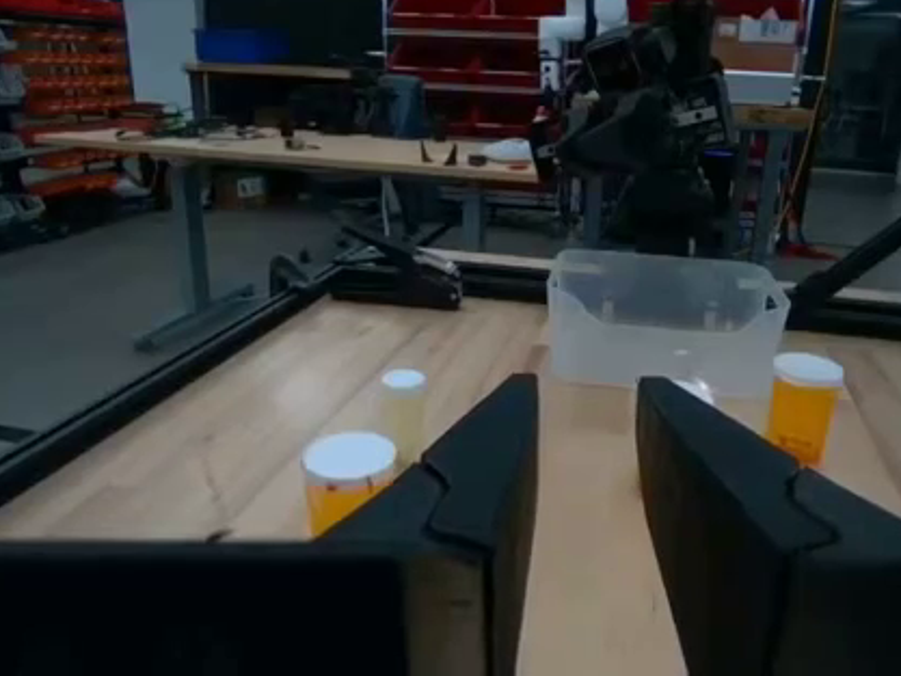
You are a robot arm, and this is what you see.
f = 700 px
tool tip to the round white cap located at x=405, y=376 along axis: 0.30 m
the round white cap located at x=405, y=376 sideways correction: left by 0.09 m
